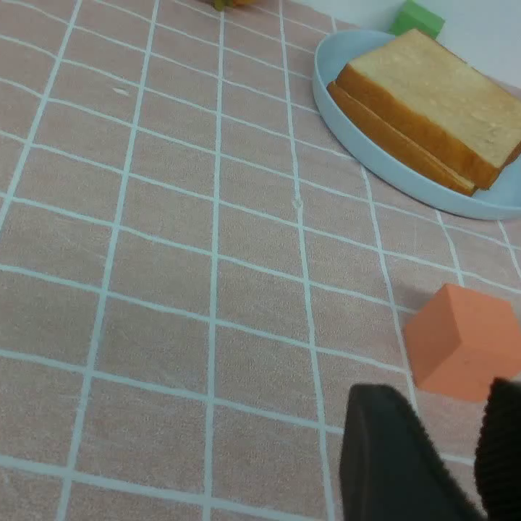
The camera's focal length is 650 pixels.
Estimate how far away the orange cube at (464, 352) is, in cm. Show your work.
True size: about 5.0 cm
Edge pixels: (453, 397), (481, 292)
Size in pixels = sqrt((481 - 453)^2 + (397 - 292)^2) = 109 px
Distance = focal length * true size / size in pixels = 650 * 5.0 / 109 = 29.8 cm
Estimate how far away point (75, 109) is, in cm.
38.3
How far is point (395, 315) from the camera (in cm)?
34.7
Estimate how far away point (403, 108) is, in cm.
40.6
